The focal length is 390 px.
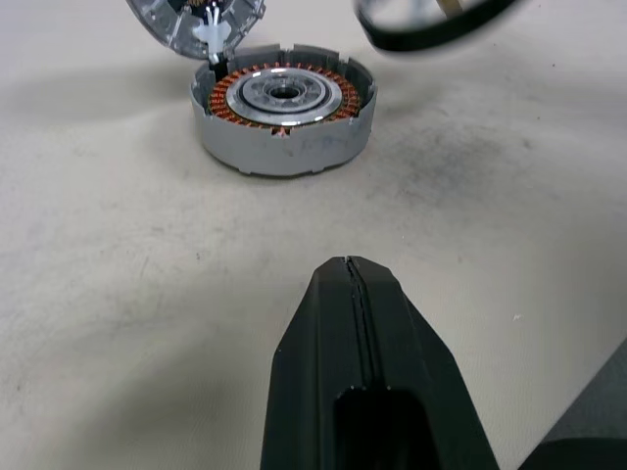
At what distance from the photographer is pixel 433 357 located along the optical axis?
65mm

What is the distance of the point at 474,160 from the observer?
20.1cm

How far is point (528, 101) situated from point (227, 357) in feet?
0.798

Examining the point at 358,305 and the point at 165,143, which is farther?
the point at 165,143

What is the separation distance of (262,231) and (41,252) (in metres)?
0.087

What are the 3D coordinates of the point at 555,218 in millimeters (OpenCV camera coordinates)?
(111, -8, 172)

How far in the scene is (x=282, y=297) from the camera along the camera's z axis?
13.9 cm

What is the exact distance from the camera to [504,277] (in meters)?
0.148

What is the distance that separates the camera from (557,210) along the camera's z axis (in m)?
0.176

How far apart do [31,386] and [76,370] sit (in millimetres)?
12

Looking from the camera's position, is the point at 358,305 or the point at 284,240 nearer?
the point at 358,305

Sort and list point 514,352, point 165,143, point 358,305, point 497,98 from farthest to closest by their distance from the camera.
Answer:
1. point 497,98
2. point 165,143
3. point 514,352
4. point 358,305

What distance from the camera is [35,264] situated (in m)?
0.146

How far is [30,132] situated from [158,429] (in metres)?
0.184

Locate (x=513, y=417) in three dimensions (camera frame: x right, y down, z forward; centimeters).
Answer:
(6.1, 5.5, 11.4)

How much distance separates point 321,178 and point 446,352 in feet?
0.429

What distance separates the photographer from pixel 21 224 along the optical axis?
6.31 inches

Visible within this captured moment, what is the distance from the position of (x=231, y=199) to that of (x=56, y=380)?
9.5 centimetres

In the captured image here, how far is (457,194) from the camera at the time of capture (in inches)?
7.17

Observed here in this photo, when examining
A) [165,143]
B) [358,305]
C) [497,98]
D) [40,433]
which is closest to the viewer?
[358,305]

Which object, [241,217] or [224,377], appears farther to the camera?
[241,217]

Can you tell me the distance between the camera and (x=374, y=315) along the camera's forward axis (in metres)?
0.069

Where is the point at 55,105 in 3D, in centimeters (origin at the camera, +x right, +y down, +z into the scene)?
(-15.2, -7.8, 22.7)
